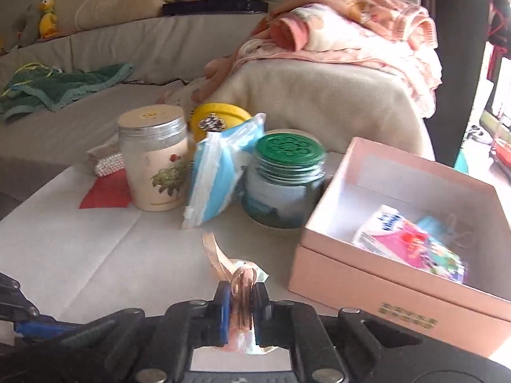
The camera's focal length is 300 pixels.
Q1. From the camera's view, which way should the tissue pack not be slid if it is meant to get closer to the blue pouch sideways: left or right?
A1. right

Q2. Viewed in portrait after a clockwise quarter-turn, does the open pink box located at (408, 292) lie toward the top or bottom?
A2. bottom

Q3. Approaching the green-lidded jar to sweep it apart from the pale canister: come at it from the left or right, in camera terms?
A3. left

Q4. Between the pale canister and the tissue pack, which would min() with key set to pixel x return, the tissue pack or the pale canister?
A4. the pale canister

